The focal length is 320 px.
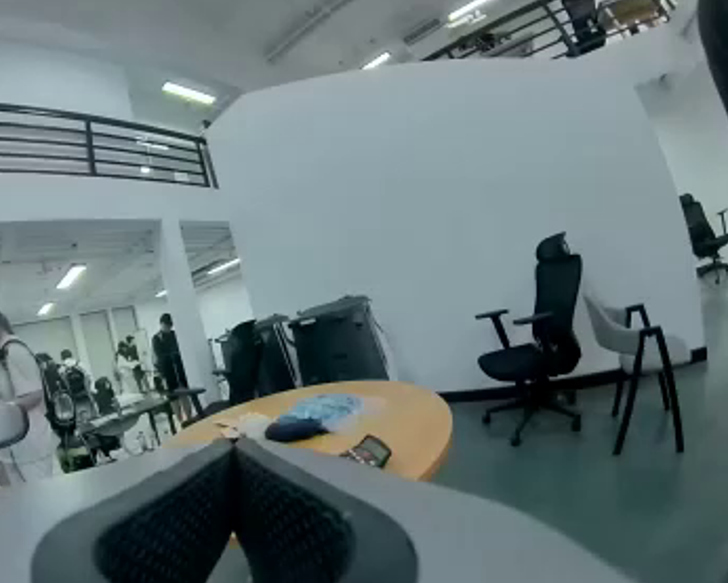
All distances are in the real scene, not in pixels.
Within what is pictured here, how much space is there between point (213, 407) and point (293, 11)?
230.57 inches

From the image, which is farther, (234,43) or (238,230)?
(234,43)

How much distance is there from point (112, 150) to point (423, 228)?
2989mm

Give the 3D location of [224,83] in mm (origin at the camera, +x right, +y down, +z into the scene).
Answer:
(-1836, -3099, 3812)

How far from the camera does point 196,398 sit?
1.86 m

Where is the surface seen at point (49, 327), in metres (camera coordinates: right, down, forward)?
(-5.207, 0.709, 3.634)

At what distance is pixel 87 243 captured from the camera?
2.53 metres

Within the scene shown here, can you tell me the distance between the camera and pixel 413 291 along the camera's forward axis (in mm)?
2630

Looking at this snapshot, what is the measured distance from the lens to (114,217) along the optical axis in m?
2.09

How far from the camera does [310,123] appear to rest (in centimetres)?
275.4

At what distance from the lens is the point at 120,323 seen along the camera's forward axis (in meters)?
4.22

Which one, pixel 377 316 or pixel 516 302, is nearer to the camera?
pixel 516 302

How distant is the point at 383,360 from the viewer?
237.9 centimetres

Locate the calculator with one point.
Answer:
(369, 453)

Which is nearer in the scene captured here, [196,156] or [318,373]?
[318,373]

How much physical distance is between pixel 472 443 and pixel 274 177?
2769 mm

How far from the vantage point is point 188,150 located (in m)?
3.21

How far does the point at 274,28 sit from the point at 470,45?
3.13 meters
